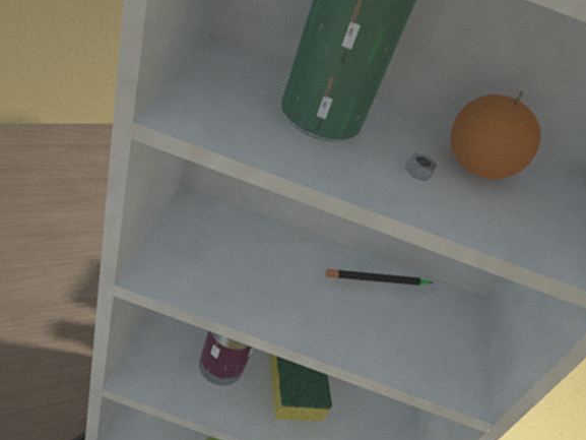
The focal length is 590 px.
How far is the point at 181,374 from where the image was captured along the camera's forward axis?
65.2cm

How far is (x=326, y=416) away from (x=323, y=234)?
0.212m

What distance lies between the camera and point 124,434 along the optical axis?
75.9 cm

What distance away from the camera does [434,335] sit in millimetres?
565

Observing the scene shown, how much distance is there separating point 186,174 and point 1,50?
2.232 metres

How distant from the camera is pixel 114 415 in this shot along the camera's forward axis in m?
0.743

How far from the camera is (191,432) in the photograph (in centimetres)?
78.6

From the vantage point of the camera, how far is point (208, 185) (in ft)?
2.022

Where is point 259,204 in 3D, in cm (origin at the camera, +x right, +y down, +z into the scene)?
(-3.5, -1.6, 61.7)

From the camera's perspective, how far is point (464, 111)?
17.55 inches

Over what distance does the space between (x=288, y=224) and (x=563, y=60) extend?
0.300 m

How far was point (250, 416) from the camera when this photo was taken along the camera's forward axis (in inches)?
25.14

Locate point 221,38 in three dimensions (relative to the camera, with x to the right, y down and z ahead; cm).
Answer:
(-6.2, -15.8, 51.2)

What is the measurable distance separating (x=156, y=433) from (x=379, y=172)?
524 mm

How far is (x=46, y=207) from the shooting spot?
1022mm

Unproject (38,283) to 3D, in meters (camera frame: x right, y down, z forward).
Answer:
(-0.394, 0.097, 0.906)

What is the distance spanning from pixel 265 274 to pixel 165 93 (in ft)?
0.680
